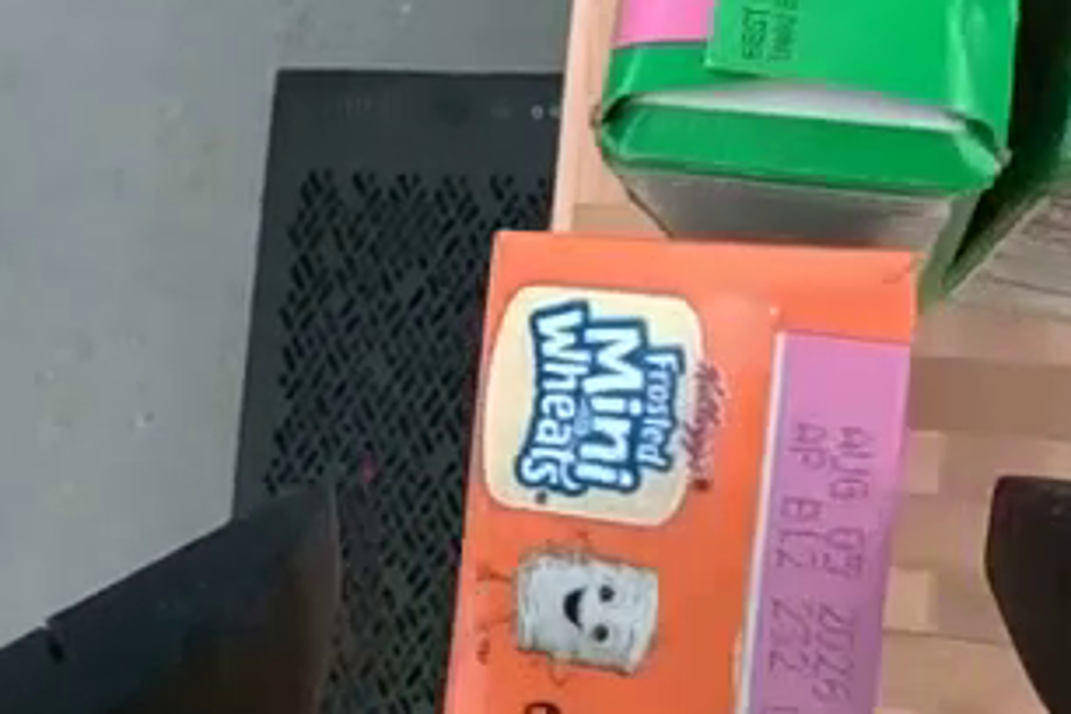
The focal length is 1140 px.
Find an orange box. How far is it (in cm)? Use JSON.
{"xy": [673, 628], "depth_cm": 10.8}
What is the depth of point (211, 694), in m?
0.077
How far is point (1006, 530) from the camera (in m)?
0.105
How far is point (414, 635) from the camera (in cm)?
69.0
